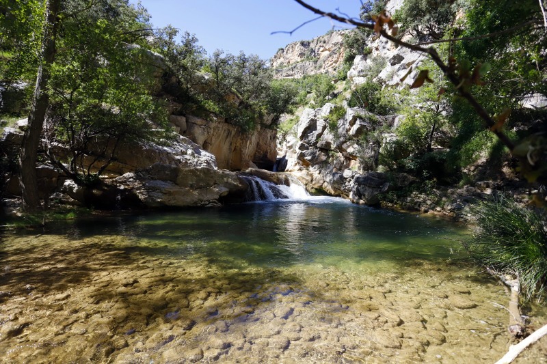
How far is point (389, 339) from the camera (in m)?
3.609
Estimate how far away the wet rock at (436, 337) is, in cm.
366.6
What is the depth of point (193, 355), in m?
3.224
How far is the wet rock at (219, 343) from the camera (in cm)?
345.5
